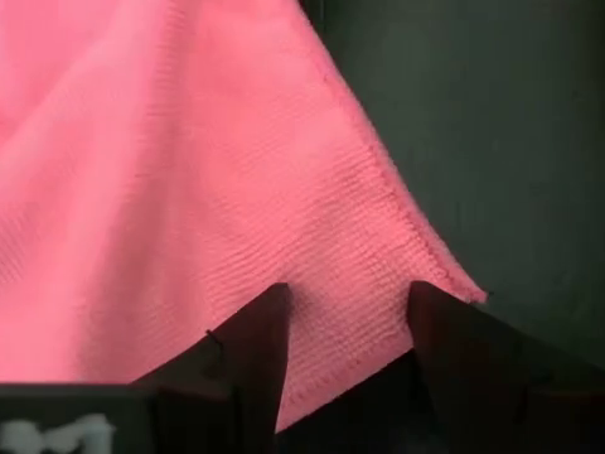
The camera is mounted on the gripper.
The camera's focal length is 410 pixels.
As seen from the wrist camera, should the cloth at (149, 170) be pushed left or right so that it lines up with the gripper?
right
In the camera frame, which vertical direction should the end effector take to move toward the cloth at (149, 170): up or down?
up
